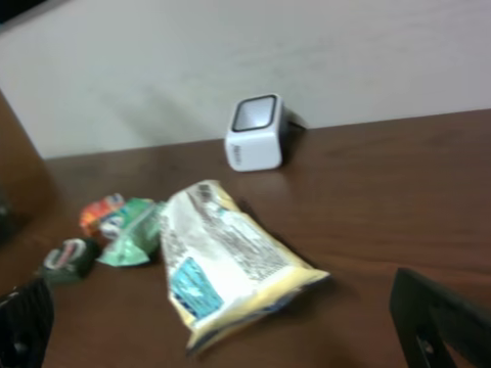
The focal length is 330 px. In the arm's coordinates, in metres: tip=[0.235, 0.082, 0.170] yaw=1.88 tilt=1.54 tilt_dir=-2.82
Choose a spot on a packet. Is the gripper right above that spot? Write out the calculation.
Packet: pixel (236, 275)
Spot straight below the gripper: below the image
Gap right in the image ≈ -0.020 m
Gap up in the image ≈ 0.141 m
Image right, in the arm's axes = (cos(yaw), sin(yaw)) = (cos(1.88), sin(1.88)) = (-0.304, 0.953)
Image up, in the arm's axes = (-sin(yaw), cos(yaw)) = (-0.953, -0.304)
Move = gap right × image right + gap up × image up = -0.020 × (-0.304, 0.953) + 0.141 × (-0.953, -0.304) = (-0.128, -0.062) m
Target = tip + move = (0.235, 0.082) + (-0.128, -0.062) = (0.107, 0.020) m
Distance to move = √((-0.128)² + (-0.062)²) = 0.142 m
Lined up (within 0.02 m)? 0.142 ≥ 0.02, so no
